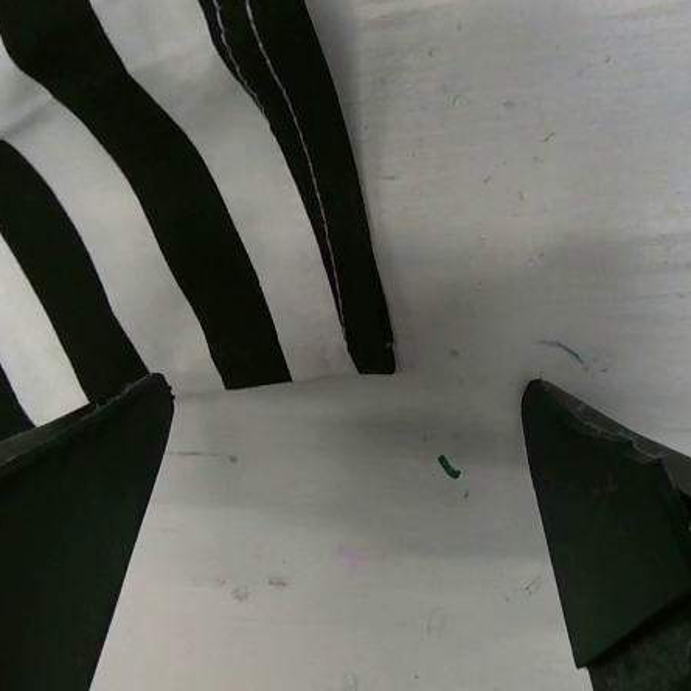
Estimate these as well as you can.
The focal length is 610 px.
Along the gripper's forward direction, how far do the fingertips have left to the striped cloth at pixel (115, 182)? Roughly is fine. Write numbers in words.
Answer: thirty-seven millimetres
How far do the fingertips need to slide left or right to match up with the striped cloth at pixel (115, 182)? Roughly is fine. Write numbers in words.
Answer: left fifty-five millimetres
